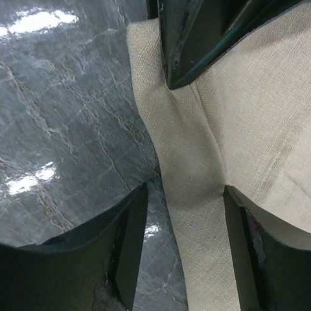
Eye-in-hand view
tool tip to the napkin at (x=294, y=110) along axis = 0.060 m
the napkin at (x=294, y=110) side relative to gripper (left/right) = Right
